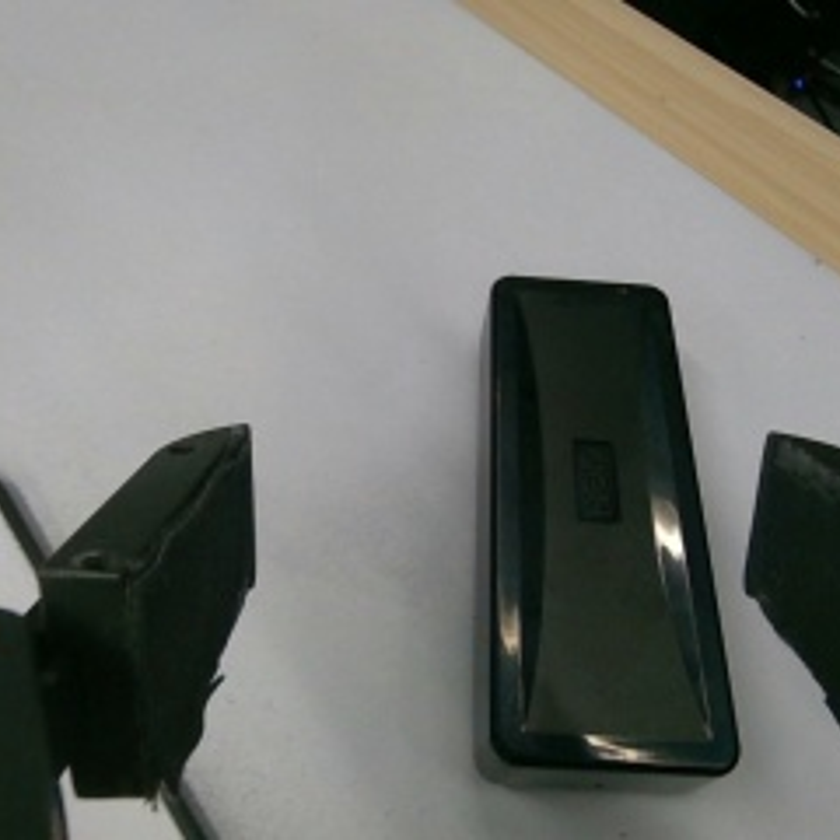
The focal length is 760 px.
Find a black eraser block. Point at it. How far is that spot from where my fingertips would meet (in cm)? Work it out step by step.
Where the fingertips would meet: at (485, 464), depth ~ 11.2 cm
Black eraser block: at (603, 691), depth ~ 15.0 cm
Ahead = object depth - fingertip depth = 15.0 - 11.2 = 3.8 cm
Right of the fingertips ~ 2.6 cm
Down from the fingertips ~ 4.7 cm
Total distance = sqrt(ahead**2 + right**2 + down**2) = sqrt(3.8**2 + 2.6**2 + 4.7**2) = 6.6 cm
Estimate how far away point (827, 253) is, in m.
0.28
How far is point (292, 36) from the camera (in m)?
0.31
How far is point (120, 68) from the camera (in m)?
0.29
